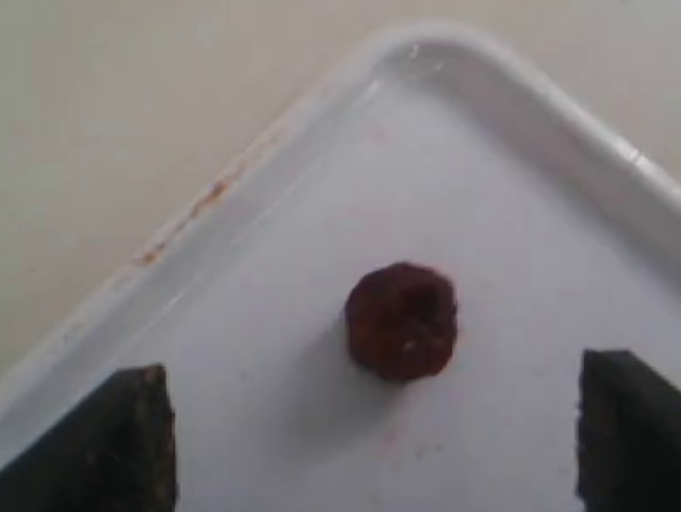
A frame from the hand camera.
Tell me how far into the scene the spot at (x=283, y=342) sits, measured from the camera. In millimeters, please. 223 mm
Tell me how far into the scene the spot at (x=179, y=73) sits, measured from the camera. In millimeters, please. 242 mm
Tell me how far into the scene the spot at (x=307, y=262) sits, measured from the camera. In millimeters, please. 228 mm
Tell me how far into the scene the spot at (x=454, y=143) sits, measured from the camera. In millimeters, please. 236 mm
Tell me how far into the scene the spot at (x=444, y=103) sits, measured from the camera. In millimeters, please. 239 mm
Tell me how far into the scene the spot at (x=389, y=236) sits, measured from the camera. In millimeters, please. 229 mm
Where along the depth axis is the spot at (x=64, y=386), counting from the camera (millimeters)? 217 mm
